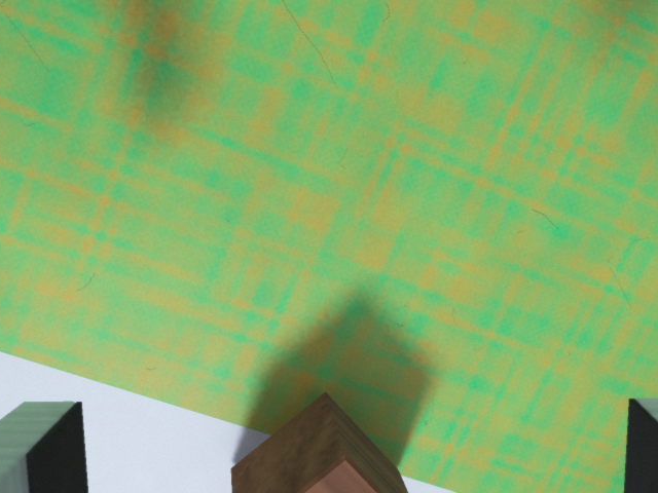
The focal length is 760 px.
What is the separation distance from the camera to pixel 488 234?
7.47 inches

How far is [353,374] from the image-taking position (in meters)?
0.20

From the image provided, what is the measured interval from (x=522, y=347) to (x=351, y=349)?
0.152ft

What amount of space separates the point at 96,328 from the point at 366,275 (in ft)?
0.22

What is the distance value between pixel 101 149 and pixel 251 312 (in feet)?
0.17

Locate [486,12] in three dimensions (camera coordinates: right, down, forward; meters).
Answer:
(0.037, -0.054, 0.175)

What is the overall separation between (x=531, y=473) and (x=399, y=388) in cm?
4.8

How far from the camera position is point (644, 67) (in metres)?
0.18

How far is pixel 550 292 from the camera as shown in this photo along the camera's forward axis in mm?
197

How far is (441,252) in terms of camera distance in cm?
18.9

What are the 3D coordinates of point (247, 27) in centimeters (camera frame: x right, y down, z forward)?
(-1.8, -4.9, 16.8)

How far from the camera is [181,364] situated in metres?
0.19

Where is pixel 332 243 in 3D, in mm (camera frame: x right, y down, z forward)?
(1, -1, 184)

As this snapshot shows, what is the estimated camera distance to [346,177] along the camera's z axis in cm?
18.0

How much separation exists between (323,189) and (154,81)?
0.05 meters

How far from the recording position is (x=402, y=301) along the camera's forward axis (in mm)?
191

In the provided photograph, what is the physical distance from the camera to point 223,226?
179 mm

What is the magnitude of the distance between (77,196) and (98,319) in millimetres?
30
